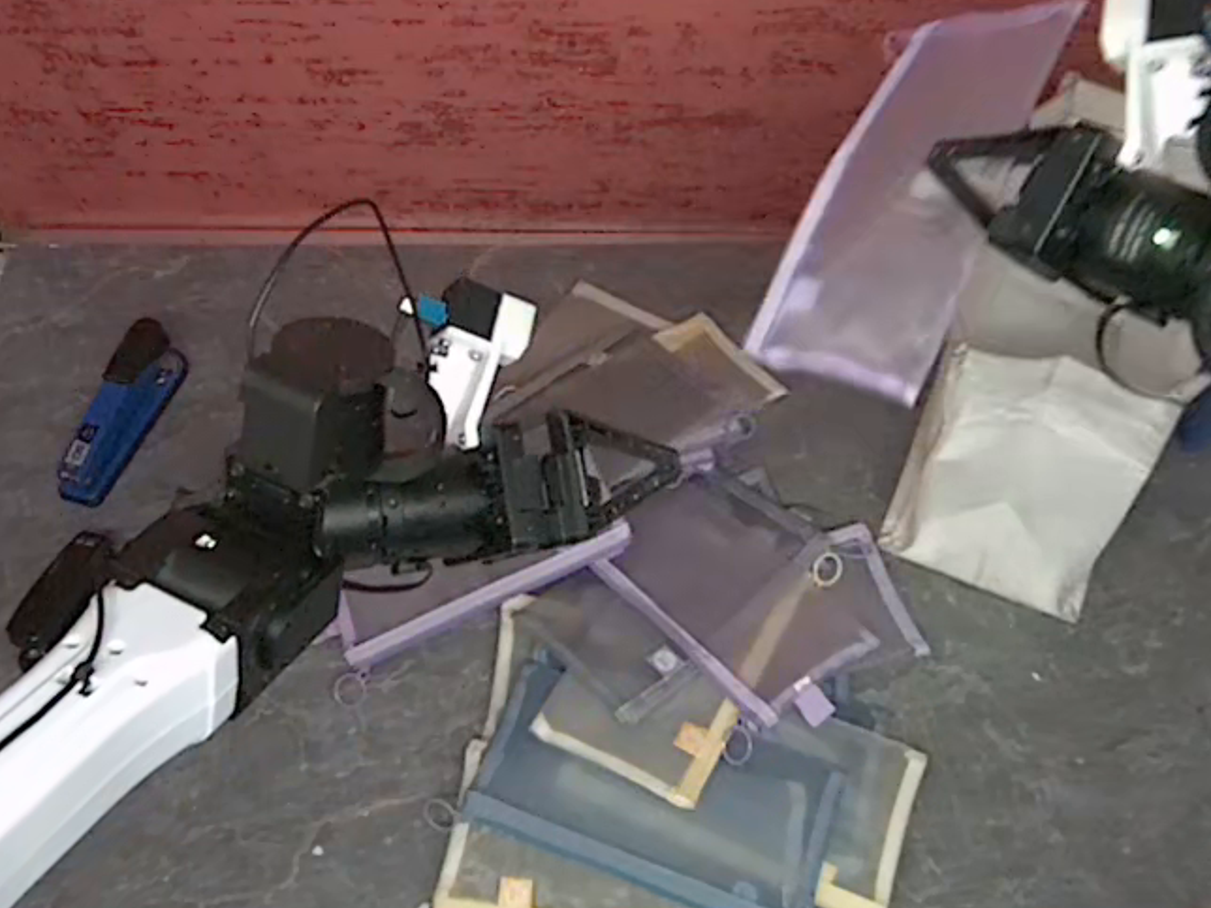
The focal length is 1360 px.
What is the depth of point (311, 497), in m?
0.608
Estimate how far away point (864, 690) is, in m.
0.957
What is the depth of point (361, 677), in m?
0.955
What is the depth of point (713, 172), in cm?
119.9
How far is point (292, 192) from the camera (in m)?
1.229
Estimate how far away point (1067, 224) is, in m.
0.602
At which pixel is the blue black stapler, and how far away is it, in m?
(143, 365), 1.081 m
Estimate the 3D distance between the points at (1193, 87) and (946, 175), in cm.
11.9
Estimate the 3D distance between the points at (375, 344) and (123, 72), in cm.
61.1
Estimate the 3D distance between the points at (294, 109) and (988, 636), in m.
0.696
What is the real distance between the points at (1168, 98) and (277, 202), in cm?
81.3
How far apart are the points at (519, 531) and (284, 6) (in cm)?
57.5
